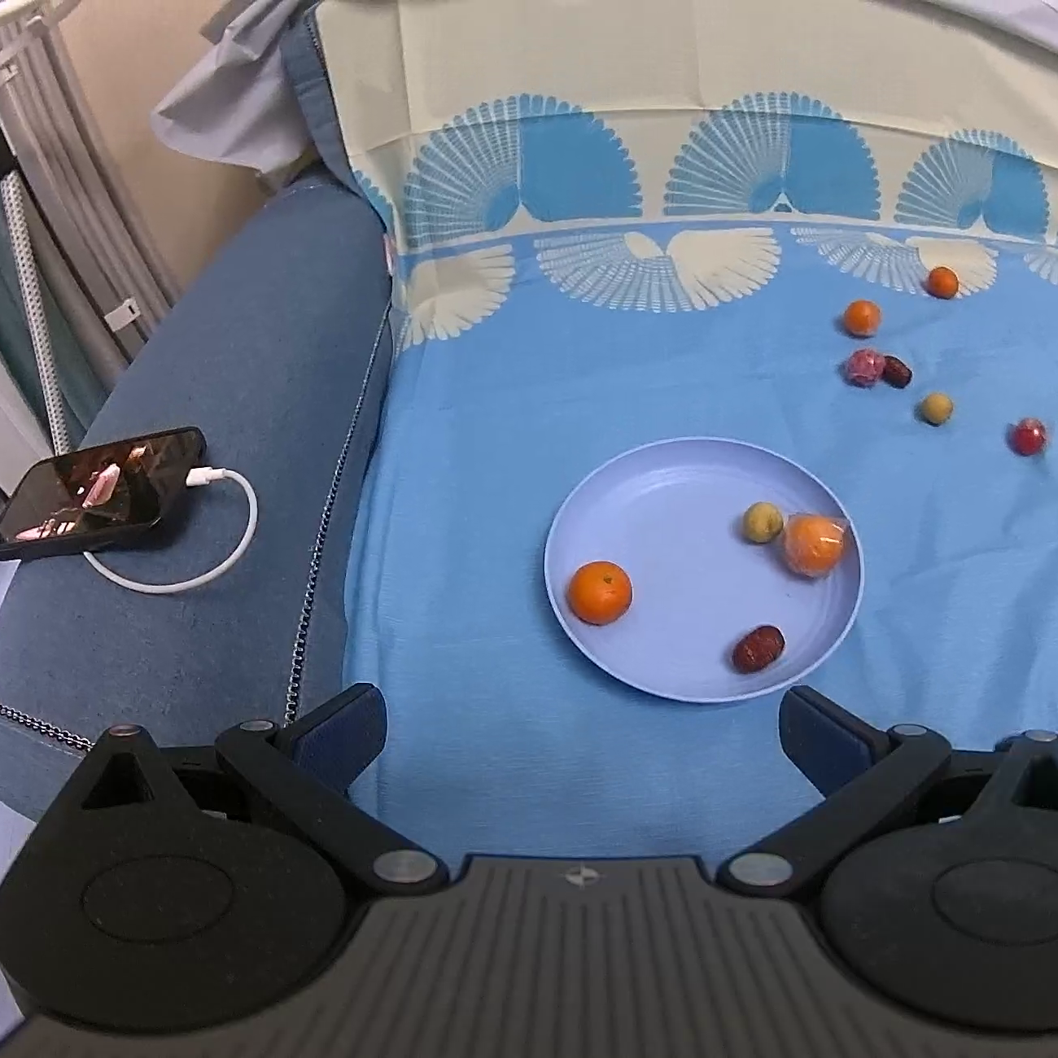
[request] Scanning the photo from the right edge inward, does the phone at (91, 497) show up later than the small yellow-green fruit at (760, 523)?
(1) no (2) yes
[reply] (2)
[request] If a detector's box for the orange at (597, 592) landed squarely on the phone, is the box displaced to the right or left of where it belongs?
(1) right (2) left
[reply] (2)
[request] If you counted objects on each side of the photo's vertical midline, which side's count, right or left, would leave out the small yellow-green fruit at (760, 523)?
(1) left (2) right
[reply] (1)
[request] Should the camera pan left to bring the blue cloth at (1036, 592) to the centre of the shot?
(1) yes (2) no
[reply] (2)
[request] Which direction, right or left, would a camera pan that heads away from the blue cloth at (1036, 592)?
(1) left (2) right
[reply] (1)
